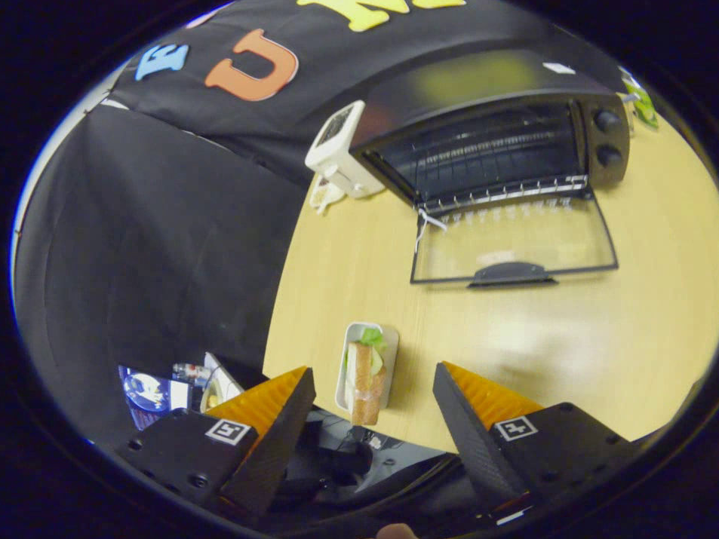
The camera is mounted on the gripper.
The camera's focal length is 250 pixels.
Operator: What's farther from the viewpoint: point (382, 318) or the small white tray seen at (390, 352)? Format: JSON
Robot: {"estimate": "point (382, 318)"}
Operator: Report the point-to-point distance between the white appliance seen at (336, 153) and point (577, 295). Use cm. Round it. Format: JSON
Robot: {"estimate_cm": 43}
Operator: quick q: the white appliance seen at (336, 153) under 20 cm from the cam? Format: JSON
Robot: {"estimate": false}
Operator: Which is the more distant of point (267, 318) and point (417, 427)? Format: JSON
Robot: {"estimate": "point (267, 318)"}
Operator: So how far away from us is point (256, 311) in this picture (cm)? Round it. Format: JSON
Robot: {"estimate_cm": 105}
